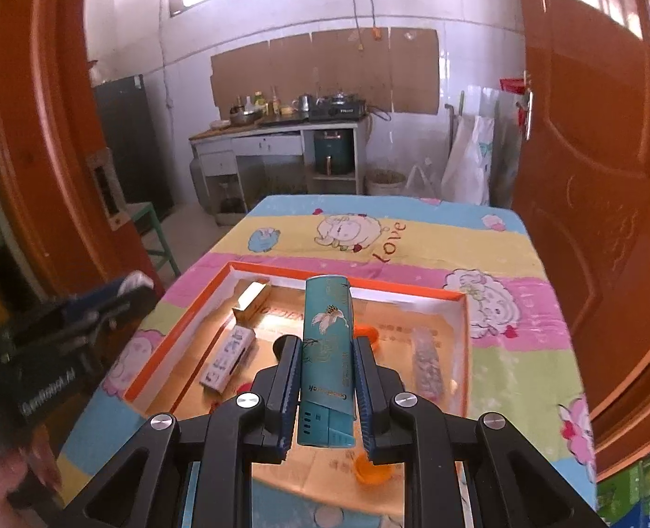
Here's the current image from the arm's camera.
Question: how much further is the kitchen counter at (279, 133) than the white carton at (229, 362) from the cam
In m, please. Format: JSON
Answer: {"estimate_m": 1.38}

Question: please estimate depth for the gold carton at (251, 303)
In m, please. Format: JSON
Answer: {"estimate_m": 0.33}

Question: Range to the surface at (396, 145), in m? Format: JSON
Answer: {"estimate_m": 1.93}

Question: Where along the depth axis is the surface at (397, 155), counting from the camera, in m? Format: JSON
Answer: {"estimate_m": 1.97}

